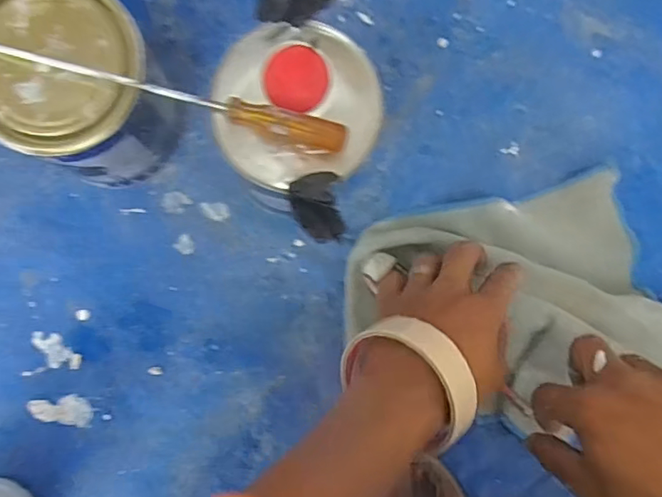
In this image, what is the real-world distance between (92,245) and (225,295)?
11.9 cm

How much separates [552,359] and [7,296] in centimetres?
43.4

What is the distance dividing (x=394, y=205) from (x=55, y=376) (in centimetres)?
31.5

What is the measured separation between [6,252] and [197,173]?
17.4 centimetres

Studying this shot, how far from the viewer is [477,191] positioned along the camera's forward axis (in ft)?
1.503

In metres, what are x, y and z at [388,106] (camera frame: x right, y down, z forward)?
(0.047, -0.118, 0.455)

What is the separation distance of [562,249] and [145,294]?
0.339m

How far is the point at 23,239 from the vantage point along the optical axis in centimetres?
43.0

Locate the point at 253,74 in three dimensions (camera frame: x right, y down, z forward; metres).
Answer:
(-0.046, -0.101, 0.312)

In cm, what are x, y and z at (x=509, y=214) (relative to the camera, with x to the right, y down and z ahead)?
(14.0, -2.7, 44.0)

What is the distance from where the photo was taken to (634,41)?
47.0cm

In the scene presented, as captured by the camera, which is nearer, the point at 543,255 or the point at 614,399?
the point at 614,399

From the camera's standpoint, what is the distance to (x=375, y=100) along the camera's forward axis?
1.037 feet

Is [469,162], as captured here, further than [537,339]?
Yes

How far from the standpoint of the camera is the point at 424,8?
458 mm

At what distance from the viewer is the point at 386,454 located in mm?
280

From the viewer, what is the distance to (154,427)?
1.388 ft

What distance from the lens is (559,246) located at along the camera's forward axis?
0.445m

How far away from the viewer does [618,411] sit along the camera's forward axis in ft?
1.008

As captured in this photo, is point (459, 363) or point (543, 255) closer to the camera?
point (459, 363)

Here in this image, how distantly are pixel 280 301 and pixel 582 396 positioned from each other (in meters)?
0.227
